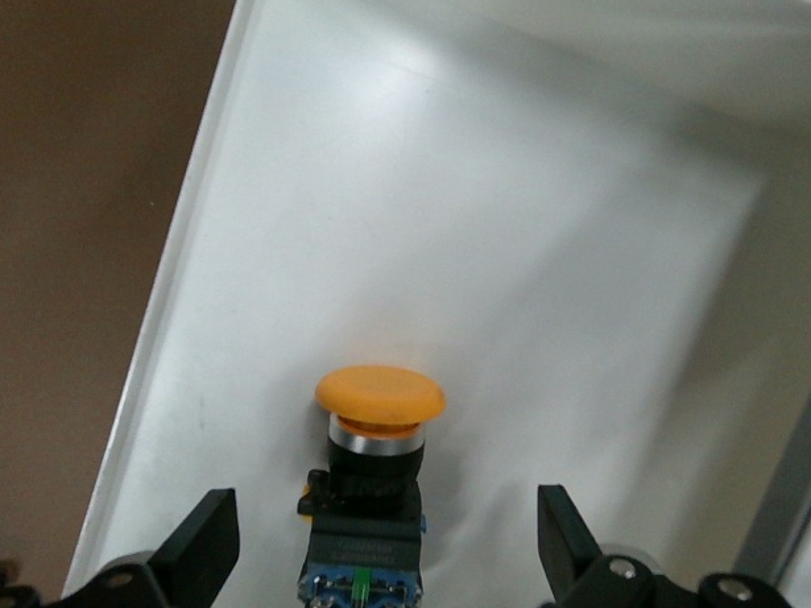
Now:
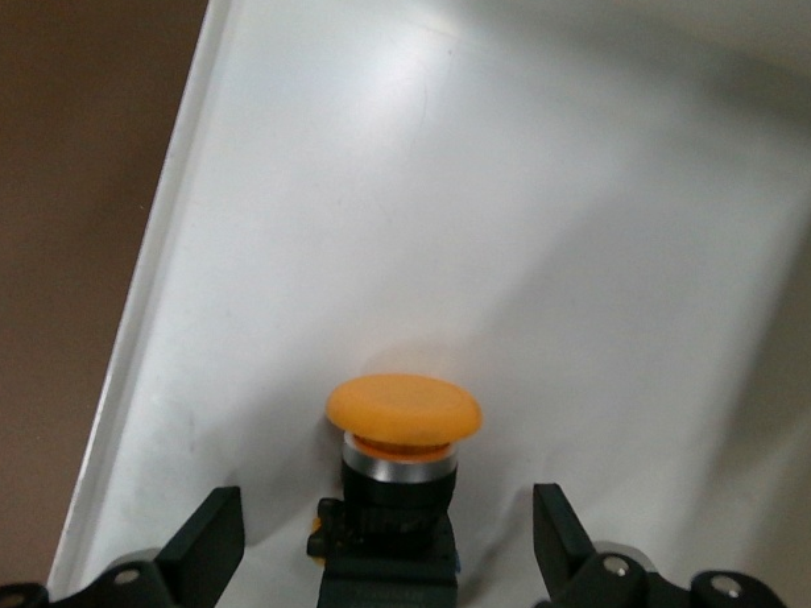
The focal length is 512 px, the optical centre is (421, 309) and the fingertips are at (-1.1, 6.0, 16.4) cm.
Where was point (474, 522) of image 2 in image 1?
[437, 489]
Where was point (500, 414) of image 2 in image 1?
[461, 400]
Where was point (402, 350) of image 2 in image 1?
[382, 345]
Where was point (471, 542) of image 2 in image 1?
[435, 505]
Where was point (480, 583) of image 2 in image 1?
[442, 541]
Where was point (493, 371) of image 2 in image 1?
[458, 363]
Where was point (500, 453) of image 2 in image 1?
[461, 431]
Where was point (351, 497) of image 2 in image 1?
[335, 466]
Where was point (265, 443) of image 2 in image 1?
[264, 421]
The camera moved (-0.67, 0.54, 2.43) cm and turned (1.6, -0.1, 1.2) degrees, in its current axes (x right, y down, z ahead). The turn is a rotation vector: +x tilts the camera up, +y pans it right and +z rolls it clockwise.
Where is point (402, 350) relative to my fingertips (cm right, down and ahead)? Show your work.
In image 1: (382, 345)
Lens distortion: small
Without the rotation = (382, 345) rotated by (-1.6, 0.1, -1.2) degrees = (384, 360)
Disparity in x = 384 - 402 = -18 px
Pixels from centre = 384 - 421 = -37 px
Depth = (focal length · move right - pixels from centre · move ahead) / disparity = (512 · (-0.67) - (-37) · 2.43) / (-18) = (-343.04 - (-89.91)) / (-18) = -253.13 / (-18) = 14.1 cm
Right of the camera = (x - centre x) · depth / focal length = (402 - 421) · 14.1 / 512 = -0.5 cm
Down from the camera = (y - centre y) · depth / focal length = (350 - 309) · 14.1 / 512 = 1.1 cm
Offset = (right, down, depth) - fingertips = (-0.5, 1.1, 14.1) - (-1.1, 6.0, 16.4) = (0.6, -4.9, -2.3) cm
Is that point where the fingertips would close? no
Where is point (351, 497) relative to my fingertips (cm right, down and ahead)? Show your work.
In image 1: (335, 466)
Lens distortion: small
Without the rotation = (335, 466) rotated by (-1.6, 0.1, -1.2) degrees = (339, 484)
Disparity in y = 484 - 497 = -13 px
Pixels from centre = 484 - 309 = 175 px
Depth = (focal length · move down - pixels from centre · move ahead) / disparity = (512 · 0.54 - 175 · 2.43) / (-13) = (276.48 - 425.25) / (-13) = -148.77 / (-13) = 11.4 cm
Right of the camera = (x - centre x) · depth / focal length = (351 - 421) · 11.4 / 512 = -1.6 cm
Down from the camera = (y - centre y) · depth / focal length = (497 - 309) · 11.4 / 512 = 4.2 cm
Offset = (right, down, depth) - fingertips = (-1.6, 4.2, 11.4) - (-1.1, 6.0, 16.4) = (-0.5, -1.8, -5.0) cm
Is that point where the fingertips would close? no
